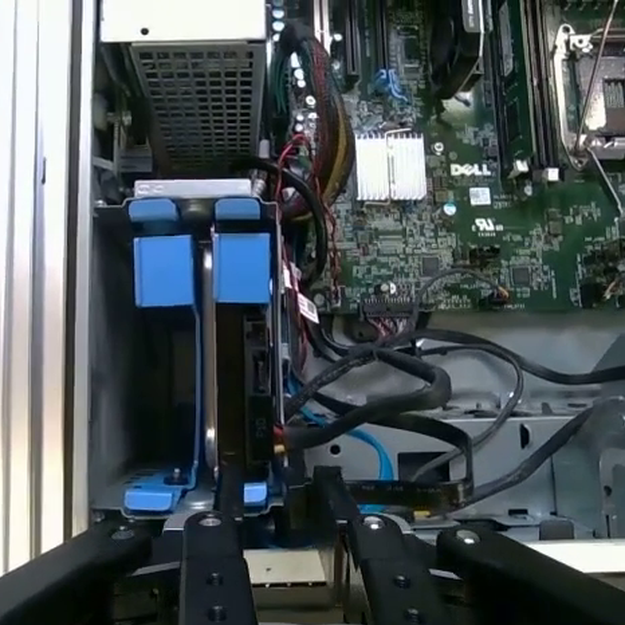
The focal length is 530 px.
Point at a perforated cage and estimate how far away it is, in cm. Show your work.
Location: (204, 87)
Edges: (151, 110), (261, 107)
Span in pixels = √((261 - 151)² + (110 - 107)²) = 110 px
Real span ≈ 5.1 cm
Distance = focal length × real span / span in pixels = 530 × 5.1 / 110 = 24.6 cm
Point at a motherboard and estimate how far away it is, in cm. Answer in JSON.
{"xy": [511, 126], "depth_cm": 33.7}
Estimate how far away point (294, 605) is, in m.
0.171
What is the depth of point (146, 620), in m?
0.100
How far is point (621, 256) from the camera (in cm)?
33.1
